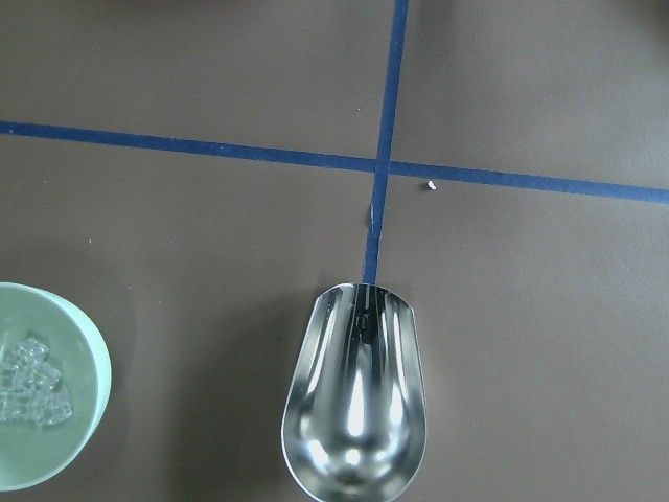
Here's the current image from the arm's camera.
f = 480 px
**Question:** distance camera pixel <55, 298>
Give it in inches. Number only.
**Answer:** 13.3

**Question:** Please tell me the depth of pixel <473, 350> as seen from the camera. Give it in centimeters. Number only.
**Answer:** 36.1

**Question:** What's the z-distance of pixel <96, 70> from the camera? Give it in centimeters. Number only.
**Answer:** 37.0

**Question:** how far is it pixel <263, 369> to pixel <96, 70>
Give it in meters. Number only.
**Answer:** 0.262

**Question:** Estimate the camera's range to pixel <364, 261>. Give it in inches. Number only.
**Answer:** 14.3

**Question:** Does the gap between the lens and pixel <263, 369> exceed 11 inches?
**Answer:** yes

